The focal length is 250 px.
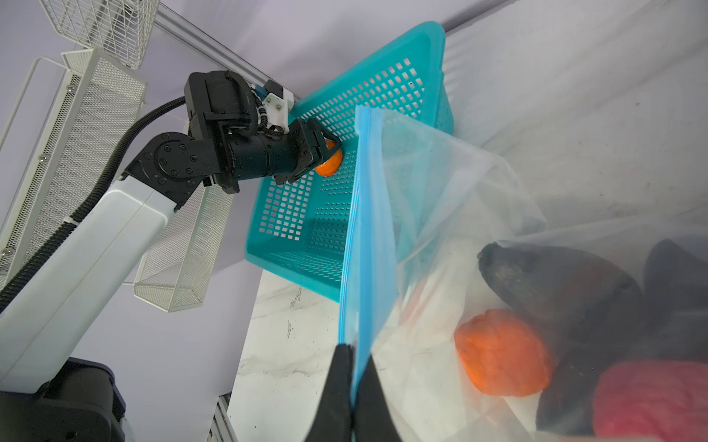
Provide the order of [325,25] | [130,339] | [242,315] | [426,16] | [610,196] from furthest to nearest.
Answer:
[242,315], [130,339], [325,25], [426,16], [610,196]

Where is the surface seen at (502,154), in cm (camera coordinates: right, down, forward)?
(15.9, -5.7, 25.8)

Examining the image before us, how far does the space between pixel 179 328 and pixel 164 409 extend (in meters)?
0.167

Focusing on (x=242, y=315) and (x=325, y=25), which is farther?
(x=242, y=315)

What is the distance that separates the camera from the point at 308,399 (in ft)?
1.244

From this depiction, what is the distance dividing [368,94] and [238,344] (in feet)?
2.087

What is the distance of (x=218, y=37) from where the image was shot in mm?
526

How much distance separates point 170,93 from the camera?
20.17 inches

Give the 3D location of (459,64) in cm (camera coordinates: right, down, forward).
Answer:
(14.5, -18.4, 32.7)

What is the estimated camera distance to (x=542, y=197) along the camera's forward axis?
223mm

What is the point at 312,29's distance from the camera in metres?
0.443

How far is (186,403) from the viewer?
57.0 cm

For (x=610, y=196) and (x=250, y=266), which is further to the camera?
(x=250, y=266)

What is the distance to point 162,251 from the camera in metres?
0.492

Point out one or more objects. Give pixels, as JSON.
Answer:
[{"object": "pink ball", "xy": [651, 401]}, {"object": "dark eggplant", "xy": [556, 279]}, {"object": "light-blue zipper", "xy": [356, 229]}, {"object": "orange ball", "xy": [501, 352]}]

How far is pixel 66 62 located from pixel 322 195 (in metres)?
0.437

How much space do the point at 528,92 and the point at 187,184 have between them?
367mm

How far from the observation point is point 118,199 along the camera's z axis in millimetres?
232
